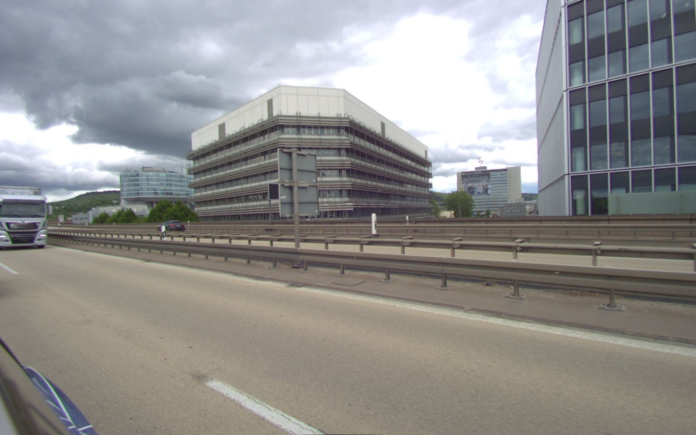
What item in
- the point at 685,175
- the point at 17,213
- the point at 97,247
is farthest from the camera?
the point at 685,175

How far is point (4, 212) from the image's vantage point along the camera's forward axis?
23.5m

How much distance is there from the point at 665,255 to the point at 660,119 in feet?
117

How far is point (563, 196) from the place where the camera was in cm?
4010

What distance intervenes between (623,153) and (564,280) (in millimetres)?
37197

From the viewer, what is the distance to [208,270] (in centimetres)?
1104

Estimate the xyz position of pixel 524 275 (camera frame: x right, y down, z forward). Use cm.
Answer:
(287, 91, 571)

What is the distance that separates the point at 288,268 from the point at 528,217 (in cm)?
1553

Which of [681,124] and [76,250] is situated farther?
[681,124]

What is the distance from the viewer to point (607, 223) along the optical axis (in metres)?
16.9

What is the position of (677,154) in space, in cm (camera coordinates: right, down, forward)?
(2868, -514, 3100)

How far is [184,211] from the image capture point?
69.9 meters

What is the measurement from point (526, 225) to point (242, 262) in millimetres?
14884

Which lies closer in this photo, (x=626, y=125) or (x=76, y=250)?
(x=76, y=250)

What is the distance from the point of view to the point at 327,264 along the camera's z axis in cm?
994

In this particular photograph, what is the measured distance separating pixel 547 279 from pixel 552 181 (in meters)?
53.1

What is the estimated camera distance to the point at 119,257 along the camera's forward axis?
16.2 meters

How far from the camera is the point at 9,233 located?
2282 cm

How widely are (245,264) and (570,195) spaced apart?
36.7 m

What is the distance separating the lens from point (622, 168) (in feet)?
111

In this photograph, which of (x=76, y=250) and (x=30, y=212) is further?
(x=30, y=212)

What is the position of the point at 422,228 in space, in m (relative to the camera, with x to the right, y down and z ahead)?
(5.13, 0.78, 23.10)

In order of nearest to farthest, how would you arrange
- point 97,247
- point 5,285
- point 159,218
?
point 5,285 < point 97,247 < point 159,218
